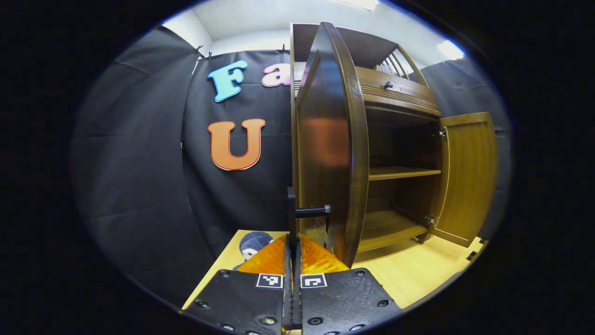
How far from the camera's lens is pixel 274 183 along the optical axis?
72.6 centimetres

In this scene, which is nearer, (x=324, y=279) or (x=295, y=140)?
(x=324, y=279)

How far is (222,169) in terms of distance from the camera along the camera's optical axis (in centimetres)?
67.9

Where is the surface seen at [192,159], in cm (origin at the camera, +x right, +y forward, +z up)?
(-53.4, 62.8, 5.7)

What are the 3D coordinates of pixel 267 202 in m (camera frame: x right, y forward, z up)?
(-0.144, 0.730, -0.191)

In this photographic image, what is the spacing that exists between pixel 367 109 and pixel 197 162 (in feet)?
2.53

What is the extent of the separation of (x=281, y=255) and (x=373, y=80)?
1.558ft

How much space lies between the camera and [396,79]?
304mm

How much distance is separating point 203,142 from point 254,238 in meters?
0.61

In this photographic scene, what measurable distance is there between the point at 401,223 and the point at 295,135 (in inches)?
24.16

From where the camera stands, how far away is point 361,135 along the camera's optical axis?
0.326 feet

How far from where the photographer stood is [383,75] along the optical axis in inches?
12.02

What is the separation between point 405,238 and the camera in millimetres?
383

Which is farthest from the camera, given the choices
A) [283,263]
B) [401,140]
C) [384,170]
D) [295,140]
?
[401,140]

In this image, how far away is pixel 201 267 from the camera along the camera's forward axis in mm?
517

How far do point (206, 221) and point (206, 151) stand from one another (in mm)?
435

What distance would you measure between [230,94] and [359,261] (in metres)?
1.05

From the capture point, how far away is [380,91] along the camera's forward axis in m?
0.31

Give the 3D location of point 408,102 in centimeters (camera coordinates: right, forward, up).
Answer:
(33.7, 30.7, 23.0)

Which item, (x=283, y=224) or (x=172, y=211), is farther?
(x=283, y=224)

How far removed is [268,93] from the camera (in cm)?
70.0

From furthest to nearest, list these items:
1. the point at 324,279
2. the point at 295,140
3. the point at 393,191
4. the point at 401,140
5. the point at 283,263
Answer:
the point at 393,191 → the point at 401,140 → the point at 295,140 → the point at 283,263 → the point at 324,279

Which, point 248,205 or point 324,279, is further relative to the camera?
point 248,205
